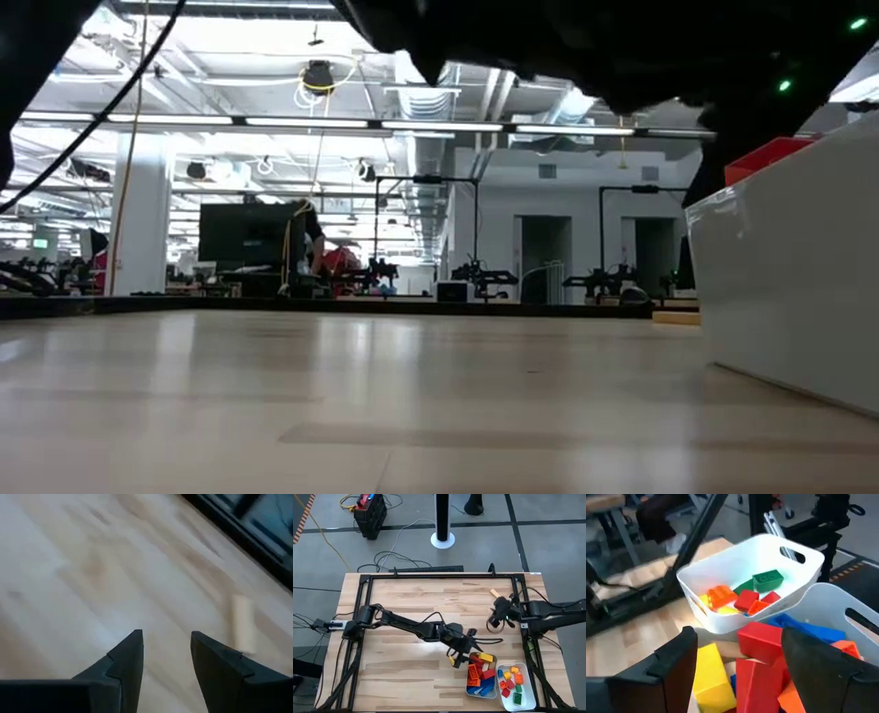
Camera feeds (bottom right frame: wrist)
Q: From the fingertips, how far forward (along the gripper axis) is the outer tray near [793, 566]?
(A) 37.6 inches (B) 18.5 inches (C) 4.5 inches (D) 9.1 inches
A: (D) 9.1 inches
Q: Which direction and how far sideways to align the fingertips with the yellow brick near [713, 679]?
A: 0.7 inches to the left
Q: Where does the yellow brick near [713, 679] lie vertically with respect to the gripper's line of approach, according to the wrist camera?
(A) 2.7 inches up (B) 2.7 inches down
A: (B) 2.7 inches down
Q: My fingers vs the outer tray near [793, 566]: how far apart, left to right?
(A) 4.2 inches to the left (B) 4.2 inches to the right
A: (B) 4.2 inches to the right
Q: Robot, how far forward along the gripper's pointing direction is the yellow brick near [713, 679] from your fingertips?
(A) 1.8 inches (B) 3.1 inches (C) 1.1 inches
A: (A) 1.8 inches
